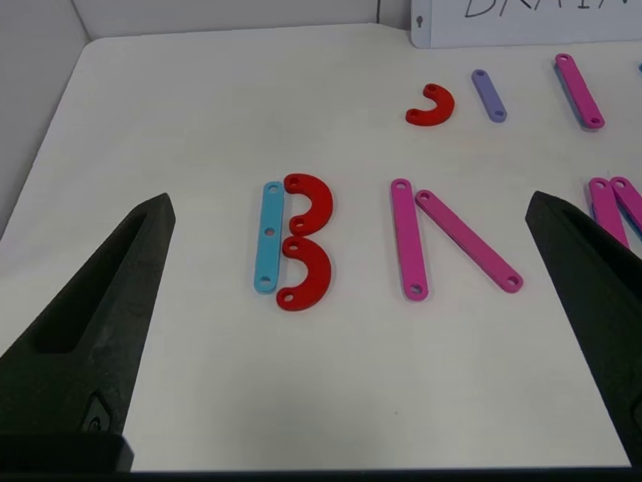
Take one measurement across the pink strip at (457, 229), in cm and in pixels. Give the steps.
Physical size ≈ 12.3 cm
Edges: (418, 191), (518, 289)
Apparent size = √((518 − 418)² + (289 − 191)²) = 140 px
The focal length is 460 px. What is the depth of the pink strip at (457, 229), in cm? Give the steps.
Depth = focal length × physical size ÷ apparent size = 460 × 12.3 ÷ 140 = 40.4 cm
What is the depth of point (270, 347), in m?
0.357
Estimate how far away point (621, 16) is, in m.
0.537
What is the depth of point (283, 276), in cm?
39.1
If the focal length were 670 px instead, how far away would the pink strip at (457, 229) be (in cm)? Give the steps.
Depth = focal length × physical size ÷ apparent size = 670 × 12.3 ÷ 140 = 58.9 cm
